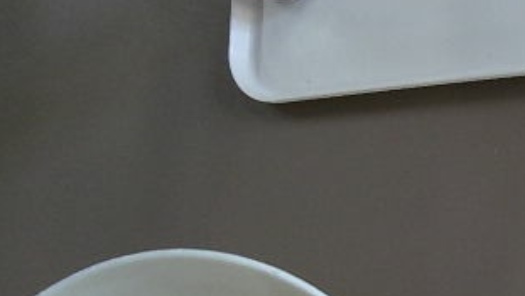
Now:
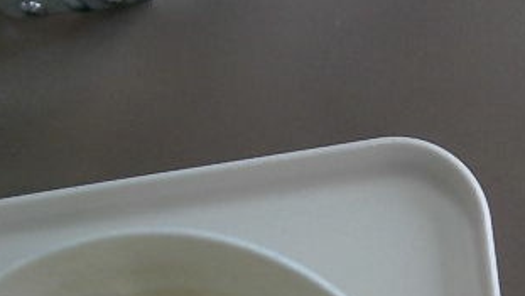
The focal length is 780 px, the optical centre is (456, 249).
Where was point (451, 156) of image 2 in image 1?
out of view
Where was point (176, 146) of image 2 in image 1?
out of view
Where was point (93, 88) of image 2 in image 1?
out of view
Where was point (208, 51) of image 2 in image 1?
out of view
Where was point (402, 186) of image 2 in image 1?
out of view
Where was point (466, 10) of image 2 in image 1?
out of view
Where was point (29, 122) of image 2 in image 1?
out of view
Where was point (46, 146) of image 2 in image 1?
out of view
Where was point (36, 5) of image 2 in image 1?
out of view
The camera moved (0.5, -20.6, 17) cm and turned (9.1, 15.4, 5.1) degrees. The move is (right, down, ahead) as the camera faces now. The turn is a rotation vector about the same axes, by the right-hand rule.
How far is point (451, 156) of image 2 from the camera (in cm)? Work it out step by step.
In image 1: out of view, so can't triangulate
Depth by eye: about 27.5 cm
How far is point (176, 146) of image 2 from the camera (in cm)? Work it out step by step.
In image 1: out of view, so can't triangulate
Depth by eye: about 30.2 cm
